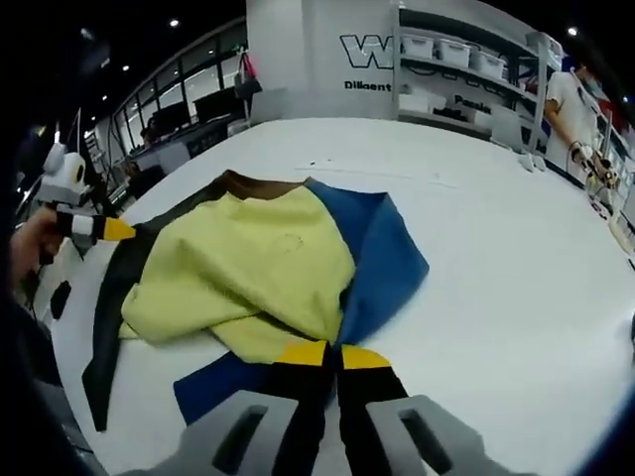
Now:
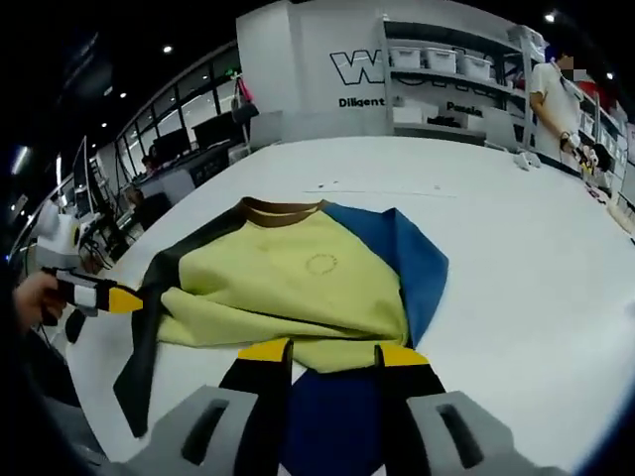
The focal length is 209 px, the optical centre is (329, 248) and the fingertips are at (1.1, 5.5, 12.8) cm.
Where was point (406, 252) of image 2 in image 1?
[377, 239]
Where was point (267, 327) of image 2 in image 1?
[217, 309]
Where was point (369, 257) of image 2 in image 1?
[335, 241]
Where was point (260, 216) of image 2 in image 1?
[240, 189]
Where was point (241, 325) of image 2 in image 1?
[194, 306]
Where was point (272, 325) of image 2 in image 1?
[221, 307]
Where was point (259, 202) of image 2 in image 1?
[243, 178]
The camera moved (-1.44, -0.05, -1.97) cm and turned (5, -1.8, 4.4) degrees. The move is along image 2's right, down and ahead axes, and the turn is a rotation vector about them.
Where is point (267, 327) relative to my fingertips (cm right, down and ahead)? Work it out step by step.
Match in image 1: (217, 309)
Lens distortion: too large to triangulate
Depth by eye ≈ 15.2 cm
Right of the camera ≈ -4.9 cm
Down from the camera ≈ 6.3 cm
Offset = (right, down, depth) - fingertips = (-4.9, 6.3, 15.2) - (1.1, 5.5, 12.8) = (-6.0, 0.8, 2.4) cm
Between the fingers? no
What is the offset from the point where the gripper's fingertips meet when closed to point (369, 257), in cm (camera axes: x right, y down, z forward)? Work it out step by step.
Match in image 1: (335, 241)
Lens distortion: too large to triangulate
Depth by eye ≈ 22.3 cm
Right of the camera = (x - centre x) · depth / focal length = (369 - 329) · 22.3 / 209 = 4.3 cm
Down from the camera = (y - centre y) · depth / focal length = (257 - 248) · 22.3 / 209 = 1.0 cm
Offset = (right, down, depth) - fingertips = (4.3, 1.0, 22.3) - (1.1, 5.5, 12.8) = (3.2, -4.5, 9.5) cm
Between the fingers? no
